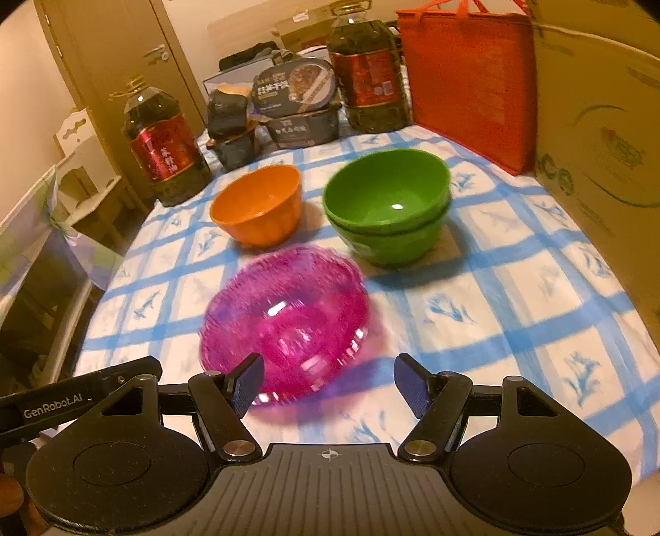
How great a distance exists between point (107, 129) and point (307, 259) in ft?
6.08

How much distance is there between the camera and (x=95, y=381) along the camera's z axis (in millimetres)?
128

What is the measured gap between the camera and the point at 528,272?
1.004 ft

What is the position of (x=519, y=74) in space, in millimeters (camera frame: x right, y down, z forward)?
(278, -309, 306)

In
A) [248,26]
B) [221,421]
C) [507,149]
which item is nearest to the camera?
[221,421]

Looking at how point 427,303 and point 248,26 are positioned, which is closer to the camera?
point 427,303

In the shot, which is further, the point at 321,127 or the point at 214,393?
the point at 321,127

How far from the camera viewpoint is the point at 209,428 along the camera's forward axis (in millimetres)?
64

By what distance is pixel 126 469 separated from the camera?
0.04 metres

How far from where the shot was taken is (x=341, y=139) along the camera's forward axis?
25.86 inches

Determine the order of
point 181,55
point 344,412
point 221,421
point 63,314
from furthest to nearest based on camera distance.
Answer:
point 181,55
point 63,314
point 344,412
point 221,421

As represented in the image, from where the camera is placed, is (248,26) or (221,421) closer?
(221,421)

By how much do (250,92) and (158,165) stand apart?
0.28 metres

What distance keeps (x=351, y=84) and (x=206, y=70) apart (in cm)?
145.2

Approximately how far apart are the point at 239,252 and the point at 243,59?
1507 millimetres

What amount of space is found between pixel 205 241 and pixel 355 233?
1.035ft

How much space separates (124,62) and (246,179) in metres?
1.80

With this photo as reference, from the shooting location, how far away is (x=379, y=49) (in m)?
0.50

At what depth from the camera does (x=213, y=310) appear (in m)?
0.33

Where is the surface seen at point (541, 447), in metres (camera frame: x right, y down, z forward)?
(0.047, 0.036, 0.049)

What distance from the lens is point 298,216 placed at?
0.44m

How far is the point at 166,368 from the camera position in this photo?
350 mm

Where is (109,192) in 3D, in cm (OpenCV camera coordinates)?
(-119.9, -51.1, 133.2)
